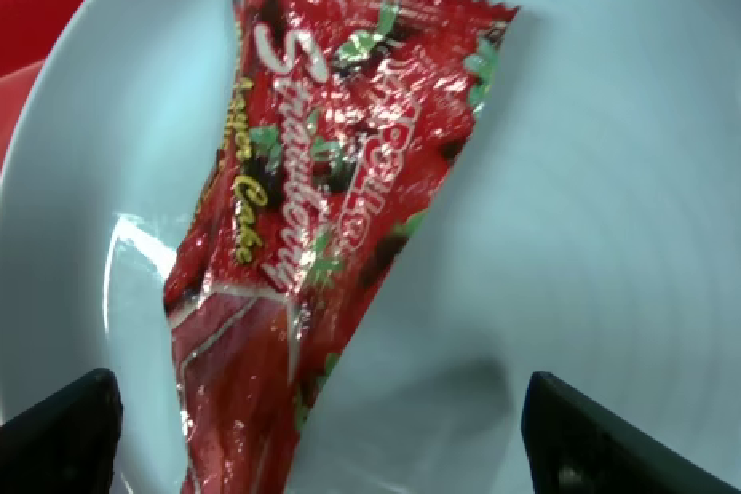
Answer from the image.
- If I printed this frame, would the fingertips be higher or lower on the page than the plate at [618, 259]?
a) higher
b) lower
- b)
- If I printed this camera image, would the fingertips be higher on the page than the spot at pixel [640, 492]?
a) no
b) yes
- b)
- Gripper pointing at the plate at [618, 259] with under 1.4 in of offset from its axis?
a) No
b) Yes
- a)
